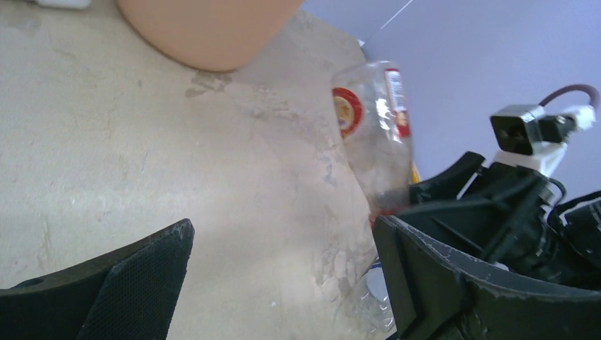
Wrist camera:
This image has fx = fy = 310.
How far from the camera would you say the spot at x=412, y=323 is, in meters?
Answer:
0.105 m
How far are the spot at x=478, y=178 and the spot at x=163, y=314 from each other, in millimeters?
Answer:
267 mm
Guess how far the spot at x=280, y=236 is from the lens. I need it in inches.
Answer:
15.0 in
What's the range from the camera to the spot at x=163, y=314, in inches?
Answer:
4.4 in
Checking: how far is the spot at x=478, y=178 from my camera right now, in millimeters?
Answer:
272 mm
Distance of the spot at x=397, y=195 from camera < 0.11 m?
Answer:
No
